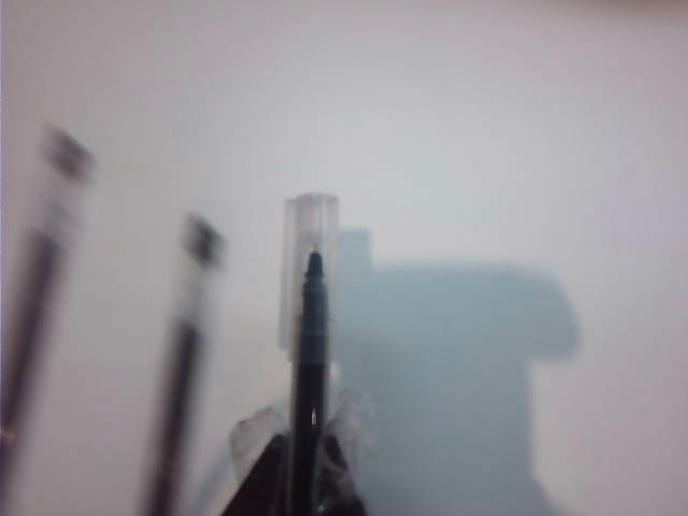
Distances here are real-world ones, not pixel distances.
**Question:** From the point at (112, 439), how far is the point at (143, 119)? Tell me briefly.
**Answer:** Somewhere around 0.113 m.

**Question:** Which is the more distant of the point at (143, 119) and the point at (641, 148)? Tell me briefly.
**Answer:** The point at (143, 119) is further.

**Question:** Find the depth of the point at (235, 81). Tell me briefly.
**Answer:** The depth is 0.180 m.

**Question:** What's the distance from my viewpoint to the point at (112, 439)? Tell me briefly.
**Answer:** It's about 0.158 m away.

**Question:** Looking at this photo, what's the depth of the point at (31, 243)? Tell me briefly.
**Answer:** It's about 0.179 m away.

